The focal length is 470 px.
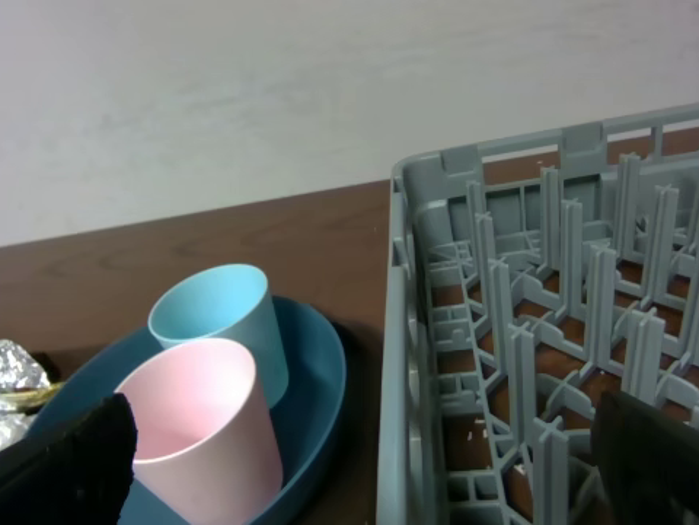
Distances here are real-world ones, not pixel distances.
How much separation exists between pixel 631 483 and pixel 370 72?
513mm

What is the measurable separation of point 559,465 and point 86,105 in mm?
635

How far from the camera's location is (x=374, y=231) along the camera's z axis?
498 mm

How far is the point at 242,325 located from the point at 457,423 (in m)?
0.14

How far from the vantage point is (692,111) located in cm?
32.3

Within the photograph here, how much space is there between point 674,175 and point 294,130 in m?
0.40

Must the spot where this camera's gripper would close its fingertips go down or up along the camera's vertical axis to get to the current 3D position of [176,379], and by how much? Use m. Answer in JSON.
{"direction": "down", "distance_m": 0.027}

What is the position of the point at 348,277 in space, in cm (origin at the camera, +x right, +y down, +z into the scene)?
(0.0, 1.4, 43.5)

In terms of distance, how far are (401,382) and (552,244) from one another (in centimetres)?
23.2

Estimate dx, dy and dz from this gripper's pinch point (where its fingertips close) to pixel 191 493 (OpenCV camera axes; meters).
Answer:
(-0.069, 0.065, 0.109)

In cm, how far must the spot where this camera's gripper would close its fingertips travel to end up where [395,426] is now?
7.6

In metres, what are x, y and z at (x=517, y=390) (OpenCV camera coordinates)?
(0.084, 0.064, 0.236)

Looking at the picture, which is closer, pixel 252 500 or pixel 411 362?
pixel 411 362

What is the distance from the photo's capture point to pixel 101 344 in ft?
1.42

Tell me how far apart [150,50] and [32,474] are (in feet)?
1.90

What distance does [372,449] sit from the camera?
0.28 meters

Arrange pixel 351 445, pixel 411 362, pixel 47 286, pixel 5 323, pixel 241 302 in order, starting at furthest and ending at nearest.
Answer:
1. pixel 47 286
2. pixel 5 323
3. pixel 241 302
4. pixel 351 445
5. pixel 411 362

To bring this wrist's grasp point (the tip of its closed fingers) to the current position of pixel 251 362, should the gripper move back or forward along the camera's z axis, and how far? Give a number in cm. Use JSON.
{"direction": "forward", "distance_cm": 13.5}

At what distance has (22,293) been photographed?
572 millimetres

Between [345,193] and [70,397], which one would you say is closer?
[70,397]

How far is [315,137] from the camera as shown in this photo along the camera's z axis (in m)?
0.58

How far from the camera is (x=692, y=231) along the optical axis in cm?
34.5

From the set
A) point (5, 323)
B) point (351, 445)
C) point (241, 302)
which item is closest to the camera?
point (351, 445)

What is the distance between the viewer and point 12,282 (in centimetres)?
61.0

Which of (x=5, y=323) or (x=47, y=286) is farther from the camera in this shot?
(x=47, y=286)

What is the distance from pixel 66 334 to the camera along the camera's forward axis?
46.5 cm

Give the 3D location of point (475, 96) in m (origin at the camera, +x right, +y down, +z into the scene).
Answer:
(0.143, -0.187, 0.531)
